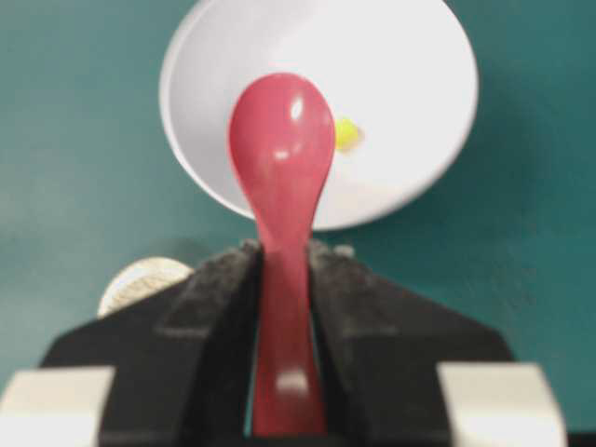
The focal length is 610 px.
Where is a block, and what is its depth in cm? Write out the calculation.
Position in the image: (348, 134)
Opposite edges: (347, 118), (348, 149)
Span in pixels = √((348 − 347)² + (149 − 118)²) = 31 px
Physical span ≈ 1.8 cm
Distance = focal length × physical span / span in pixels = 610 × 1.8 / 31 = 35.4 cm
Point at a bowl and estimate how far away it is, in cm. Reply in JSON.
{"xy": [410, 85], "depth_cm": 33.8}
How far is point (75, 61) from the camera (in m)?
0.388
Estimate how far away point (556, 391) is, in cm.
31.3
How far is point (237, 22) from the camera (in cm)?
33.8
